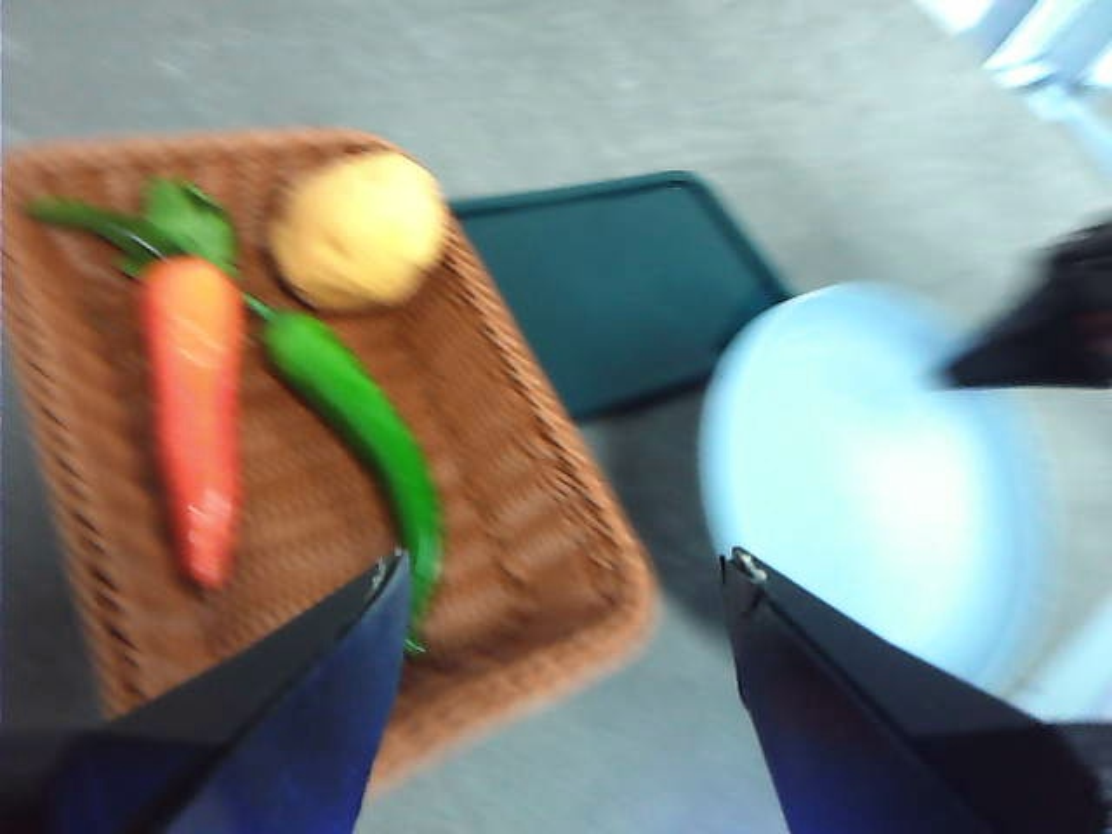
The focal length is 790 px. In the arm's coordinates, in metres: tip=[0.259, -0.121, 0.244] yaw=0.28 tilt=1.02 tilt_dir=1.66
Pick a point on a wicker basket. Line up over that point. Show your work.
Wicker basket: at (546, 595)
Where the gripper would land: below the image
Gap right in the image ≈ 0.053 m
Gap up in the image ≈ 0.097 m
Image right, in the arm's axes = (cos(yaw), sin(yaw)) = (cos(0.28), sin(0.28)) = (0.961, 0.276)
Image up, in the arm's axes = (-sin(yaw), cos(yaw)) = (-0.276, 0.961)
Move = gap right · image right + gap up · image up = 0.053 · (0.961, 0.276) + 0.097 · (-0.276, 0.961) = (0.024, 0.108) m
Target = tip + move = (0.259, -0.121) + (0.024, 0.108) = (0.283, -0.013) m
Length of the move = √(0.024² + 0.108²) = 0.111 m
Already lined up (within 0.02 m)? 0.111 ≥ 0.02, so no
